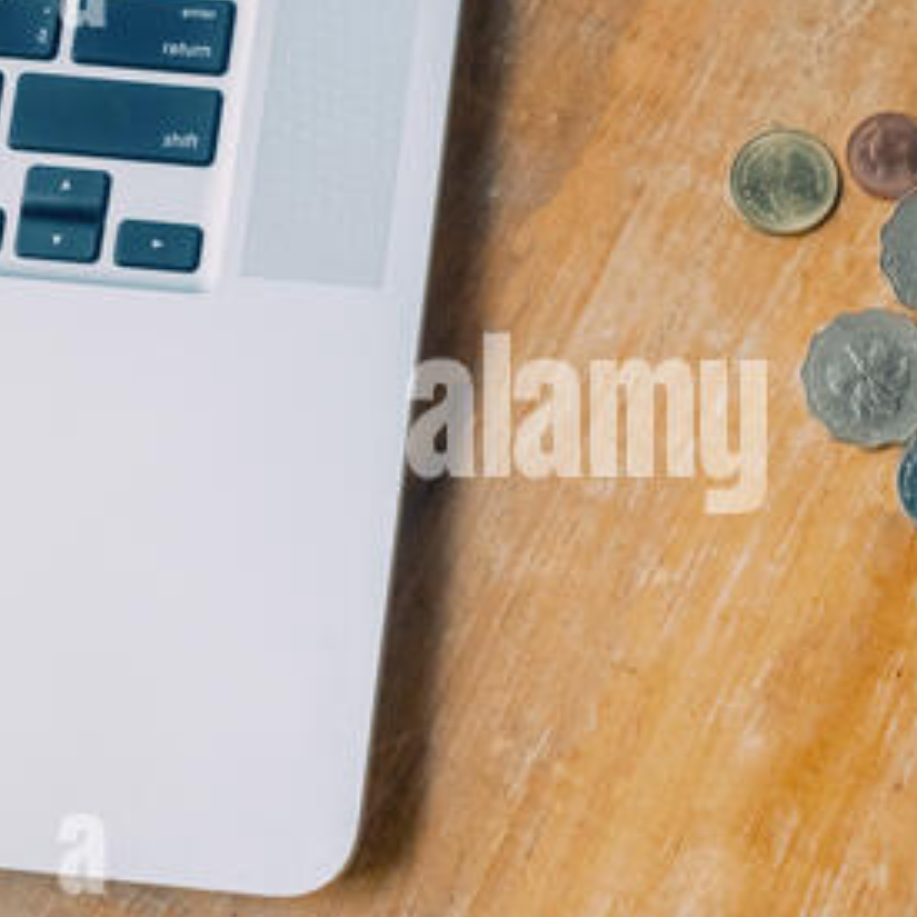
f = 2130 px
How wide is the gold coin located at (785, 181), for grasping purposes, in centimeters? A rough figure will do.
2 cm

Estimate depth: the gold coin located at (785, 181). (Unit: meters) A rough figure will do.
0.45 m

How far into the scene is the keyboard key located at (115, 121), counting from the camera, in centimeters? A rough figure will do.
41 cm

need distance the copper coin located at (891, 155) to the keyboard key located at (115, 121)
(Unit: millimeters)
160 mm

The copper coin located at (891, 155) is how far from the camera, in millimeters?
450 mm

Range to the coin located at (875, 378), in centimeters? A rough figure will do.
44 cm

